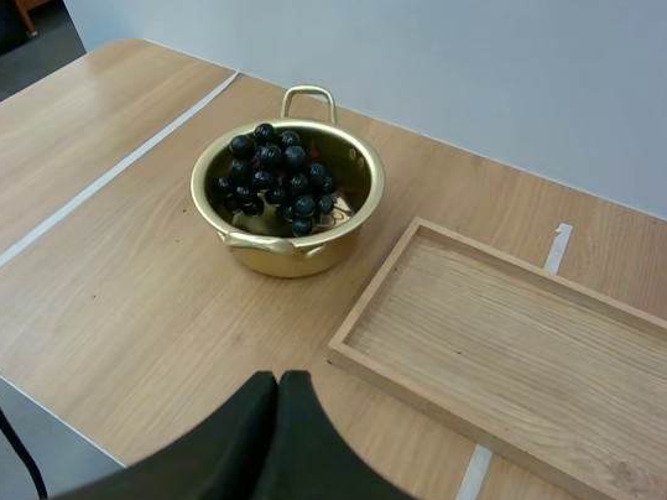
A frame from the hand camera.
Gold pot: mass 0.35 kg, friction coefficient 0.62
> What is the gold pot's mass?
The gold pot's mass is 0.35 kg.
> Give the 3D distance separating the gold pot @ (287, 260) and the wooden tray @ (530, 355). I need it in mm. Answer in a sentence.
A string stretched from the gold pot @ (287, 260) to the wooden tray @ (530, 355) would measure 207 mm.
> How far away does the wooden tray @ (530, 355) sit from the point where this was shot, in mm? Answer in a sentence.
The estimated depth of the wooden tray @ (530, 355) from the camera is 375 mm.
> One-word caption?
Tabletop
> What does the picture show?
A gold pot holding a bunch of dark grapes sits on a wooden table beside an empty wooden tray, with black gripper fingers in the foreground.
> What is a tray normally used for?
Holding or carrying items
